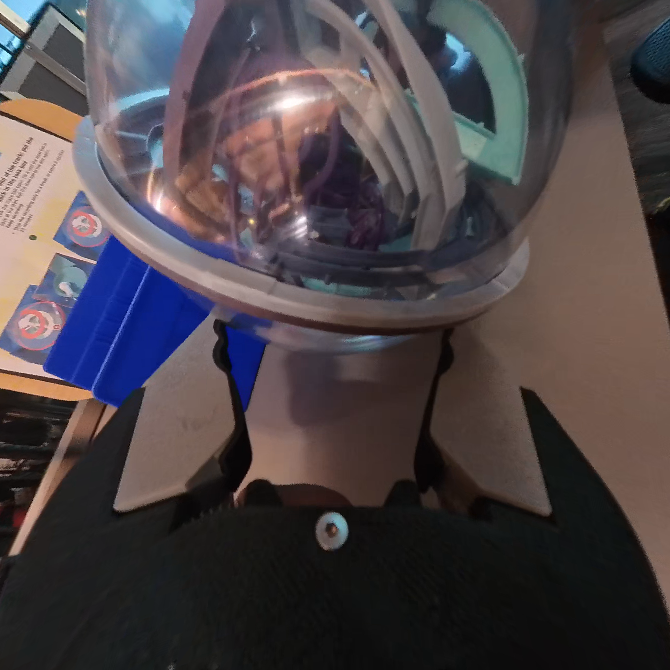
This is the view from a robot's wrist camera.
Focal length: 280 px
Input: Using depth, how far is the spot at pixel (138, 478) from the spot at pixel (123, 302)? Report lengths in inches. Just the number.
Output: 13.0
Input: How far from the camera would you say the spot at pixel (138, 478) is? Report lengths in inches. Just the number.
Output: 2.4
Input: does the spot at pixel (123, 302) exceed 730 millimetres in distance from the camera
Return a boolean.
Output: False
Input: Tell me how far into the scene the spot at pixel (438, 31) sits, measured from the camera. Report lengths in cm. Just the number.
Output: 6.0
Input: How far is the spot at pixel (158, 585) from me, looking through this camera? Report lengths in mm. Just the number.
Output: 44
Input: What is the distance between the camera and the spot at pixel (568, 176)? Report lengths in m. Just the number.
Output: 0.139
